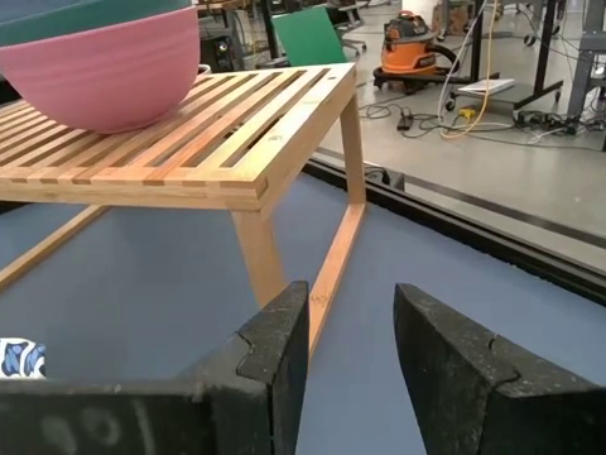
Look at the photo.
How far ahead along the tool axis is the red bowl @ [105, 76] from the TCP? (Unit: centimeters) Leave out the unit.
18.8
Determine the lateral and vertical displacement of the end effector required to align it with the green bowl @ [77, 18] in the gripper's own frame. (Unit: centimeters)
left: 15.9; up: 9.0
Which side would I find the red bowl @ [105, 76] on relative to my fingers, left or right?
left
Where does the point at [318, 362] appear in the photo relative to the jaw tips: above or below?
below
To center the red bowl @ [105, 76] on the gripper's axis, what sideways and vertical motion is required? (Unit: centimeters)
left: 14.9; up: 5.6
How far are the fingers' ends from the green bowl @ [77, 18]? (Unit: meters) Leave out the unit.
0.260
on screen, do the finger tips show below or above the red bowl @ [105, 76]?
below
